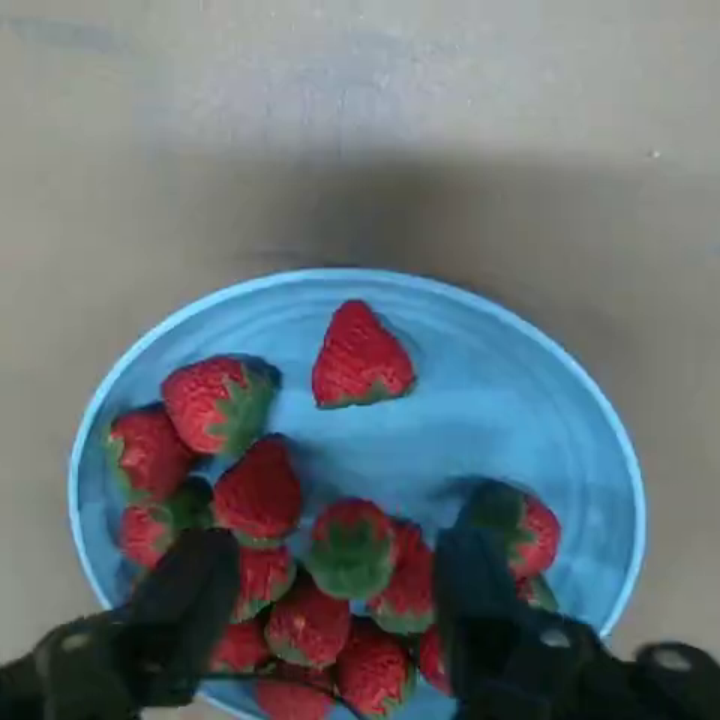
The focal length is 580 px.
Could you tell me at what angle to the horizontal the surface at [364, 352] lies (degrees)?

About 52 degrees

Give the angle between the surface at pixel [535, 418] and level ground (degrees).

About 14 degrees

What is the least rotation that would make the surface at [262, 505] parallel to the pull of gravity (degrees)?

About 51 degrees

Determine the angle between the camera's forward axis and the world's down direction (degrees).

About 22 degrees

